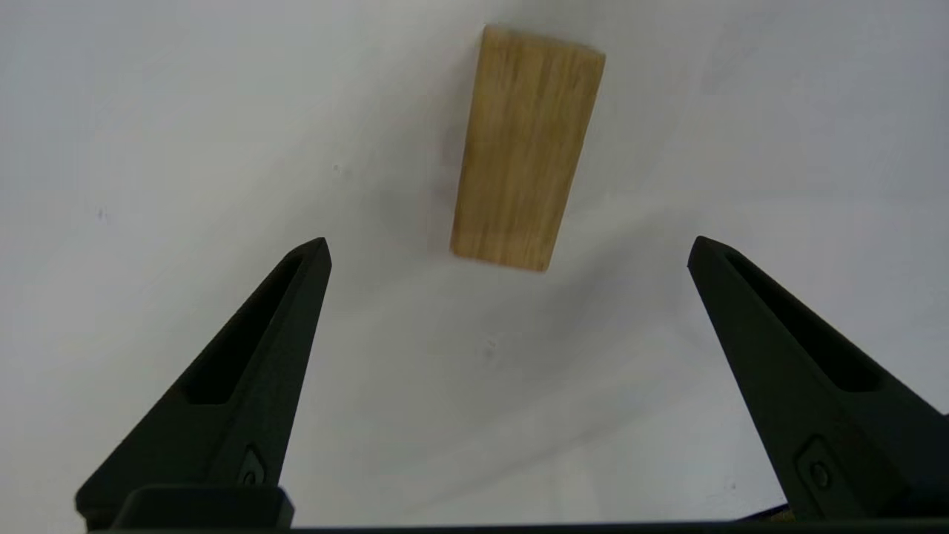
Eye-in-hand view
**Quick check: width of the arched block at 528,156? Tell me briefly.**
Just about 29 millimeters.

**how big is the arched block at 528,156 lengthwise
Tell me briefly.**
Looks like 60 millimeters.

